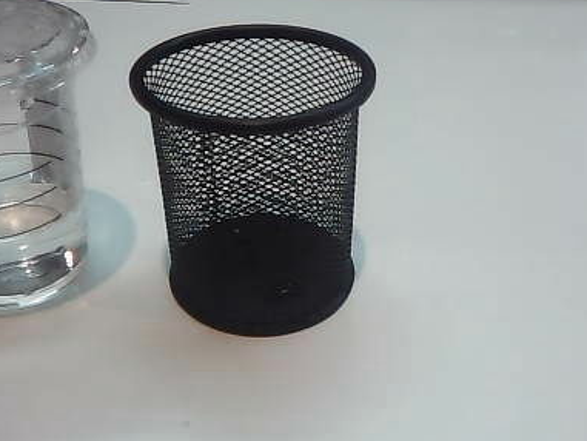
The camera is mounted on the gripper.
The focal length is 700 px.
Q1. How far away from the viewer does the table located at <535, 355> sit? Answer in centimetres. Roughly is fine.
A1. 28 cm

Q2. Check whether the distance from the camera to the point at <164, 249> exceeds 40 cm.
A2. No

Q3. Answer this for the image: the point at <401, 329> closer to the camera than the point at <541, 63>?
A3. Yes

Q4. Need to know the nearer one: the point at <0, 13> or the point at <399, 96>.
A4. The point at <0, 13>

Q5. depth check: the point at <82, 239> vs the point at <449, 50>, which is farther
A5. The point at <449, 50>

